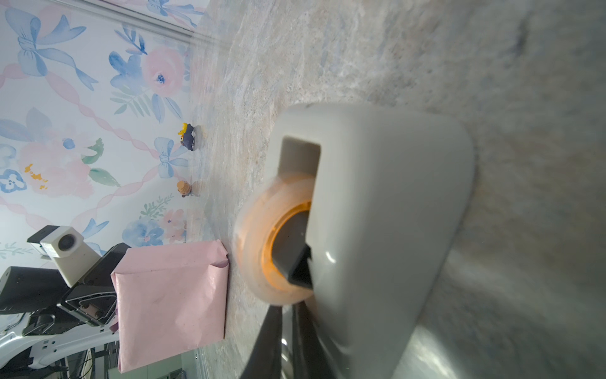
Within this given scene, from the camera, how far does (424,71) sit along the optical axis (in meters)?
0.08

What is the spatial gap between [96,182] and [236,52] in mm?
721

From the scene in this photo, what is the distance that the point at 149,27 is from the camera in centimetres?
65.3

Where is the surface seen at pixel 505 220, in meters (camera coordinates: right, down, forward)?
(0.064, 0.009, 0.062)

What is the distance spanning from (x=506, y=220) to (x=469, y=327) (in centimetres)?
3.5

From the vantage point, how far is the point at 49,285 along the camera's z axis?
1.095ft

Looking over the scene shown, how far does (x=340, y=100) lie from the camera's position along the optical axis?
0.12m

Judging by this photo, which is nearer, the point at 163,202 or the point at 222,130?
the point at 222,130

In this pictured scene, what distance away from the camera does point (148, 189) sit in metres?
0.79

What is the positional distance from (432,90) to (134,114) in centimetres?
87.0

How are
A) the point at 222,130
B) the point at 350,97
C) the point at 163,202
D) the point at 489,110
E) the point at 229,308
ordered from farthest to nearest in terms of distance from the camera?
1. the point at 163,202
2. the point at 222,130
3. the point at 229,308
4. the point at 350,97
5. the point at 489,110

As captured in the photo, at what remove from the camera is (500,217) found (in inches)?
2.49

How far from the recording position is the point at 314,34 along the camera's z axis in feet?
0.46

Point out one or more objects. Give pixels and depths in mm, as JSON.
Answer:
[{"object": "tape roll", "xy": [256, 236], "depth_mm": 70}]

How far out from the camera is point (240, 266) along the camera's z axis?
0.07 m

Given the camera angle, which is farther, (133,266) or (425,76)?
(133,266)

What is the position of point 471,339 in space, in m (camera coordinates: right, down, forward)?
(0.061, 0.046, 0.069)

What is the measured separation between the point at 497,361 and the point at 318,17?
0.564ft
